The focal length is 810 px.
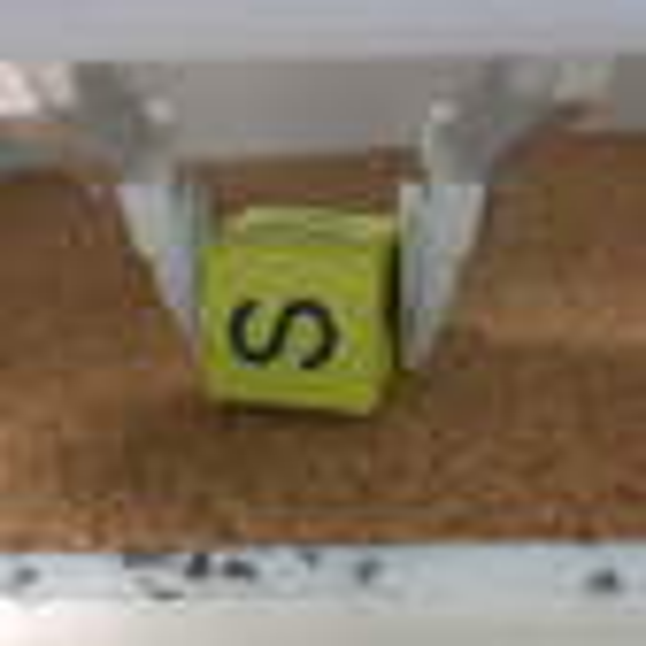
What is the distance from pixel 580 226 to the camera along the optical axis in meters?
0.265

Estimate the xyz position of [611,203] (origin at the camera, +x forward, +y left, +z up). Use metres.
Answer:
(0.284, -0.098, 0.042)

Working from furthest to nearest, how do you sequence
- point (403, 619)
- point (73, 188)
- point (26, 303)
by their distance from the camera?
point (73, 188)
point (26, 303)
point (403, 619)

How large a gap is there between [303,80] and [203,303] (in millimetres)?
269

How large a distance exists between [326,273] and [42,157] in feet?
1.028

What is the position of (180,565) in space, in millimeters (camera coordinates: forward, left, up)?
(138, 25, -41)

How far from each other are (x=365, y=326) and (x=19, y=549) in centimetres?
7.4

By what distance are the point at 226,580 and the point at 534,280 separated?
0.128 metres

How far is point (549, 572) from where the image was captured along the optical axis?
0.131m

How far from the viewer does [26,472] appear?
0.156 metres

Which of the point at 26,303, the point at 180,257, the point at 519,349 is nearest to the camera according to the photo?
the point at 180,257

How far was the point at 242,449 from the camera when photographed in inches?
6.21

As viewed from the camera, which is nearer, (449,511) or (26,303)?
(449,511)

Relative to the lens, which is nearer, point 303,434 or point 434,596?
point 434,596

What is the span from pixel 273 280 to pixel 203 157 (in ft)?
0.908

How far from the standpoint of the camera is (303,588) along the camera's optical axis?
5.37 inches

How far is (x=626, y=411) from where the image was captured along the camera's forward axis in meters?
0.159

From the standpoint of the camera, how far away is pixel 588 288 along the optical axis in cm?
21.7

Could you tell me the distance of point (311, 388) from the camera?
168 millimetres

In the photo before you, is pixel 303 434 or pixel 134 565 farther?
pixel 303 434

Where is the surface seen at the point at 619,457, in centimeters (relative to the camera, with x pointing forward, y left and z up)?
(14.5, -5.1, -2.4)

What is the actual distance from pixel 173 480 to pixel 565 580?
7.1cm

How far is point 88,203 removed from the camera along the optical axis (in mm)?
347
